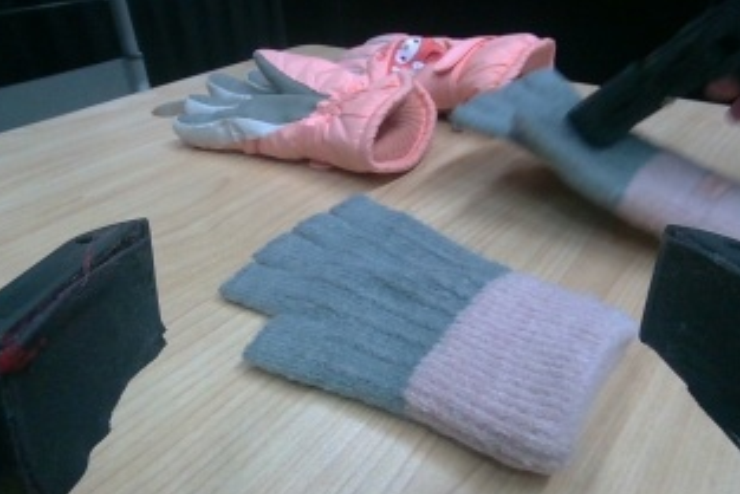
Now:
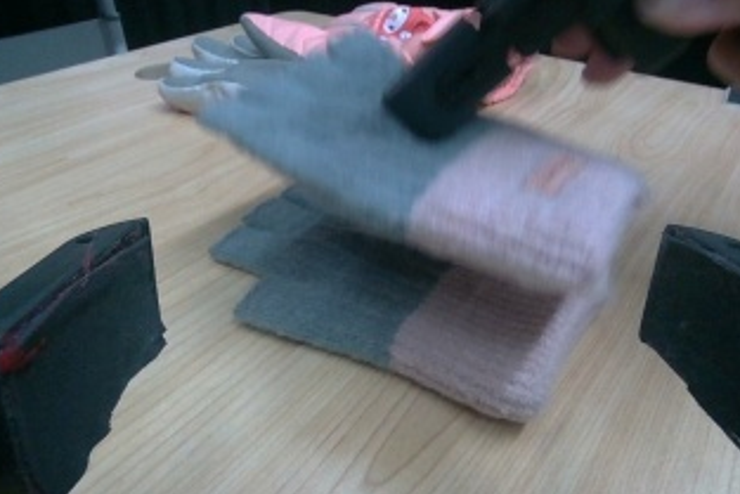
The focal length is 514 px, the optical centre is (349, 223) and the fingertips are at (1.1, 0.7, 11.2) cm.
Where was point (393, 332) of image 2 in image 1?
[408, 375]
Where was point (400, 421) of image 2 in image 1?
[417, 473]
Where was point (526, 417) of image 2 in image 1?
[550, 469]
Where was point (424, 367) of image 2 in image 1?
[440, 413]
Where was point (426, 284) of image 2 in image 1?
[443, 323]
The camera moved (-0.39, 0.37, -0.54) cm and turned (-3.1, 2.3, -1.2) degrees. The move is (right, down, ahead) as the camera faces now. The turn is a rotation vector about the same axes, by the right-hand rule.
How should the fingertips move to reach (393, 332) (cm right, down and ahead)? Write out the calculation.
Same point in image 1: (408, 375)
Lens distortion: small
Without the rotation = (408, 375) rotated by (3.1, -2.3, 1.2) degrees = (384, 346)
Parallax in y = 346 - 332 = 14 px
Pixels from centre = 346 - 223 = 123 px
Depth = (focal length * move down - pixels from centre * move ahead) / parallax = (514 * 0.37 - 123 * (-0.54)) / 14 = (190.18 - (-66.42)) / 14 = 256.6 / 14 = 18.3 cm
Right of the camera = (x - centre x) * depth / focal length = (393 - 349) * 18.3 / 514 = 1.6 cm
Down from the camera = (y - centre y) * depth / focal length = (332 - 223) * 18.3 / 514 = 3.9 cm
From the fingertips = (right, down, depth) - fingertips = (1.6, 3.9, 18.3) - (1.1, 0.7, 11.2) = (0.5, 3.2, 7.1) cm
Between the fingers? no
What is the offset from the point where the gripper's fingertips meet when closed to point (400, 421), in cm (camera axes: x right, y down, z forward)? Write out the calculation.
Same point in image 1: (417, 473)
Lens distortion: small
Without the rotation = (417, 473) rotated by (3.1, -2.3, 1.2) degrees = (390, 440)
Parallax in y = 440 - 421 = 19 px
Pixels from centre = 440 - 223 = 217 px
Depth = (focal length * move down - pixels from centre * move ahead) / parallax = (514 * 0.37 - 217 * (-0.54)) / 19 = (190.18 - (-117.18)) / 19 = 307.36 / 19 = 16.2 cm
Right of the camera = (x - centre x) * depth / focal length = (400 - 349) * 16.2 / 514 = 1.6 cm
Down from the camera = (y - centre y) * depth / focal length = (421 - 223) * 16.2 / 514 = 6.2 cm
From the fingertips = (right, down, depth) - fingertips = (1.6, 6.2, 16.2) - (1.1, 0.7, 11.2) = (0.5, 5.5, 5.0) cm
Between the fingers? no
